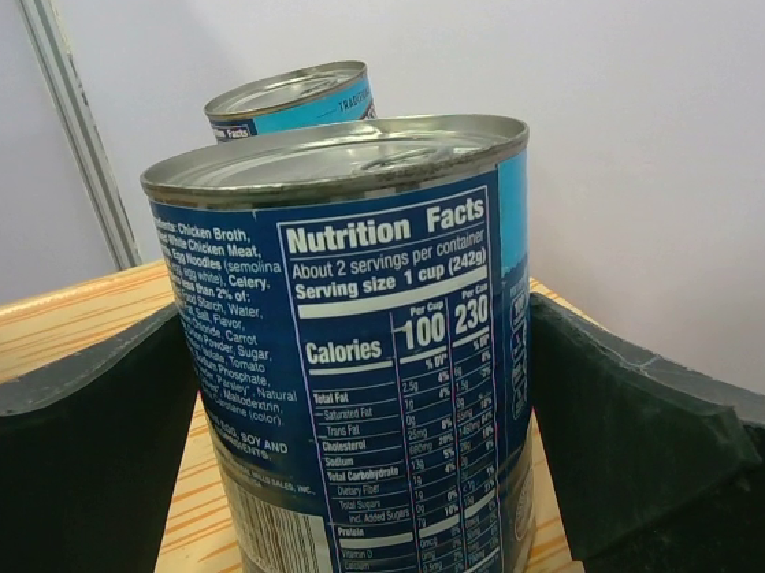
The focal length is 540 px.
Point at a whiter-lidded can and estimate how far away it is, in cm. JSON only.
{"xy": [345, 257], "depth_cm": 8.7}
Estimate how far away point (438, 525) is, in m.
0.107
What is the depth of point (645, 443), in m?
0.081
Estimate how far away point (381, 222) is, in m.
0.087
